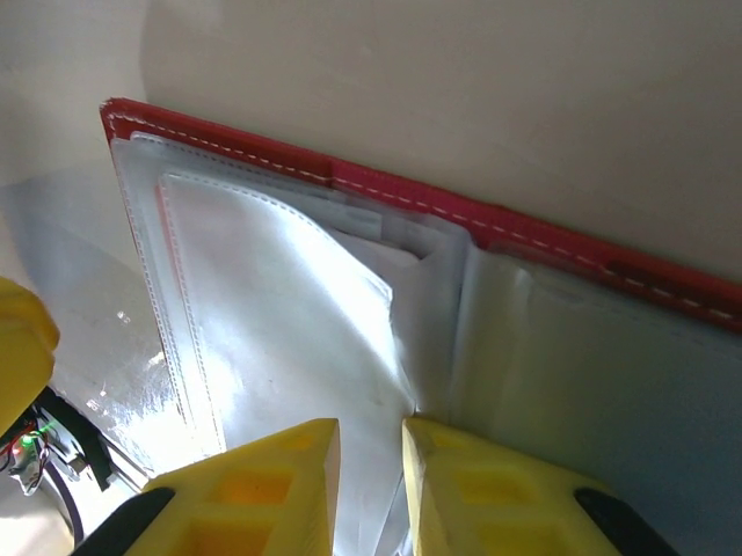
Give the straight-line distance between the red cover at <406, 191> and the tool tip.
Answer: 0.053 metres
